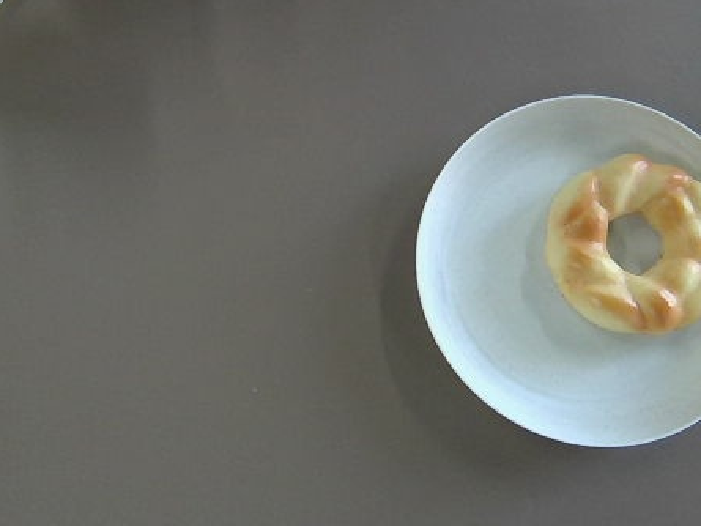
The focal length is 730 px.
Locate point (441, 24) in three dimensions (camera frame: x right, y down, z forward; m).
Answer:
(0.058, -0.150, 0.460)

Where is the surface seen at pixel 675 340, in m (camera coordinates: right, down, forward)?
(0.184, 0.044, 0.416)

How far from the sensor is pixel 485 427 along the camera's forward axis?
16.47 inches

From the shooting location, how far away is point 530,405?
404 millimetres

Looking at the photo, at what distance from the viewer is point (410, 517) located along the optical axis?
40.8cm

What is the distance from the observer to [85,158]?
439mm

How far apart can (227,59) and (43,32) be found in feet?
0.380

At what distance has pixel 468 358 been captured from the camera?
40.7 centimetres

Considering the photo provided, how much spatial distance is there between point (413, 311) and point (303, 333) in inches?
2.58

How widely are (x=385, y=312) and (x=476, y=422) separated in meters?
0.081

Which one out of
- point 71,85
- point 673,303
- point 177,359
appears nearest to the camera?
point 673,303

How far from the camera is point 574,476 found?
1.360ft

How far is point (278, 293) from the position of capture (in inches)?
16.85

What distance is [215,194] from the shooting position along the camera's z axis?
1.435 ft

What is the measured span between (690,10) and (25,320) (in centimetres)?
45.0

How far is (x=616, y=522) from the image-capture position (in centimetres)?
41.0

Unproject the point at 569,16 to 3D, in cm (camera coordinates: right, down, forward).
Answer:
(13.9, -15.6, 46.3)

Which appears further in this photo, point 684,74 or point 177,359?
point 684,74

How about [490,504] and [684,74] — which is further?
[684,74]

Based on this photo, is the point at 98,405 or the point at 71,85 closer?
the point at 98,405

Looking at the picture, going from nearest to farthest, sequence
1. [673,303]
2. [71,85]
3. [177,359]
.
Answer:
[673,303], [177,359], [71,85]

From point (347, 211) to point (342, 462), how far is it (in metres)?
0.145

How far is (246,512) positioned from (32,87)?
11.17 inches
